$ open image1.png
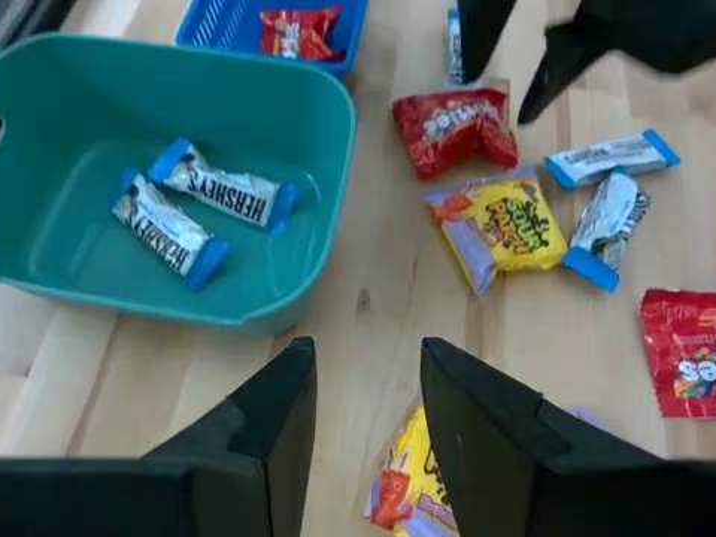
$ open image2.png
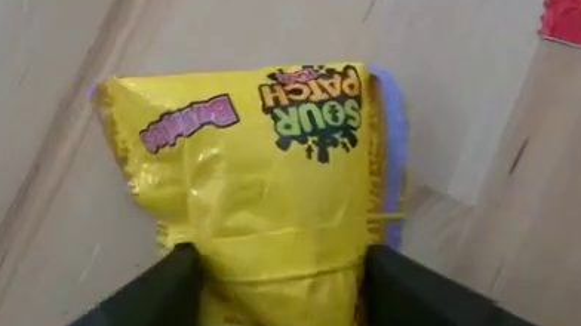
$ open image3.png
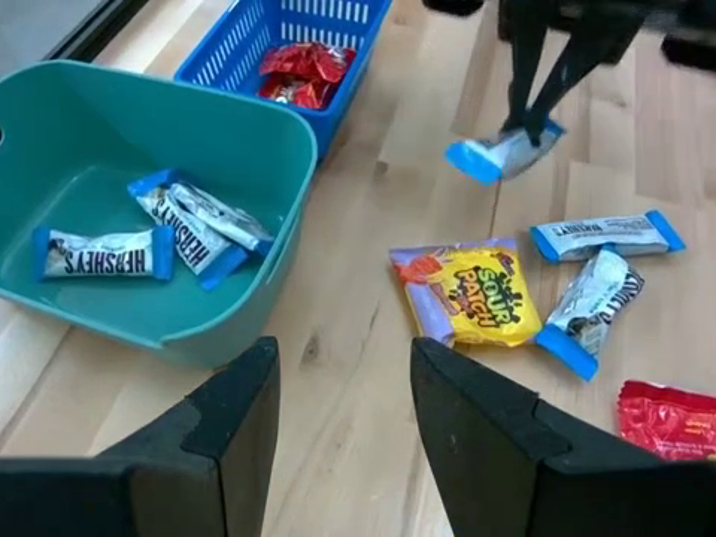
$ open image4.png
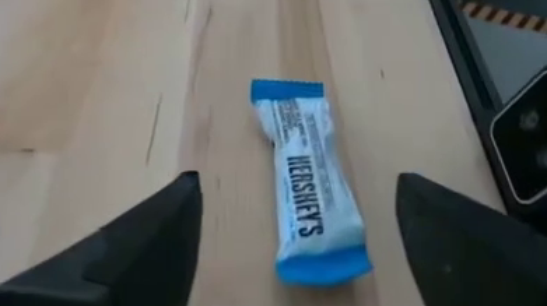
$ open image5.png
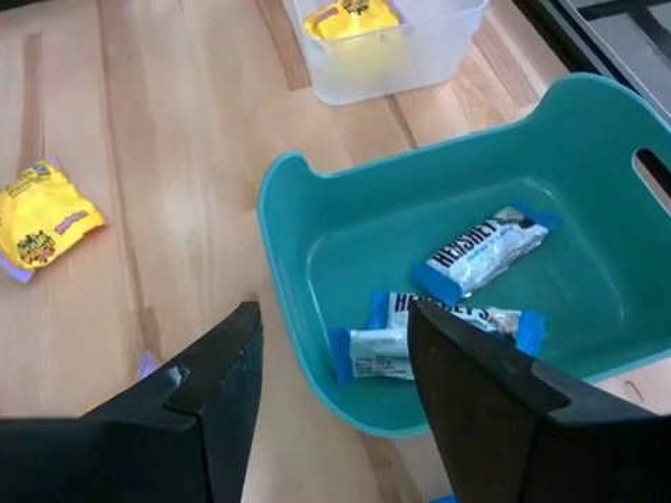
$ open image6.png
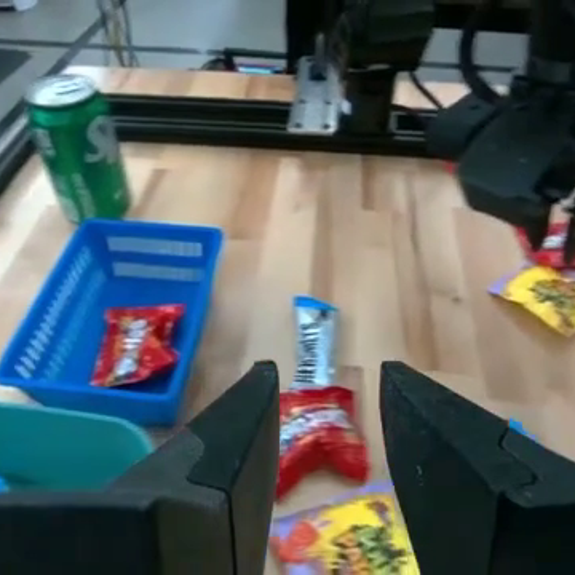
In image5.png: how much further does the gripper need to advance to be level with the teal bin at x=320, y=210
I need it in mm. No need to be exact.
About 167 millimetres along the axis.

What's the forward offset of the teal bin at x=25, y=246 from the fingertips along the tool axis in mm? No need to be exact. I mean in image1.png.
The teal bin at x=25, y=246 is 181 millimetres ahead.

